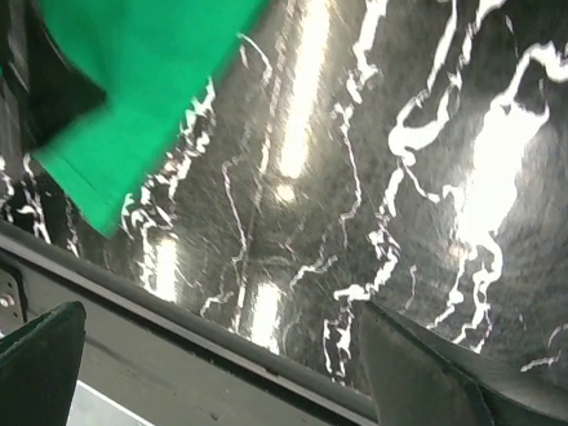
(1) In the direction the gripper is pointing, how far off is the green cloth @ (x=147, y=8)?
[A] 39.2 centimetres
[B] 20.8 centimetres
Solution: [B]
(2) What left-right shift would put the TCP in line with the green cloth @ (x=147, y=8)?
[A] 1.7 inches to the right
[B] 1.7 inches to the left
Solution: [B]
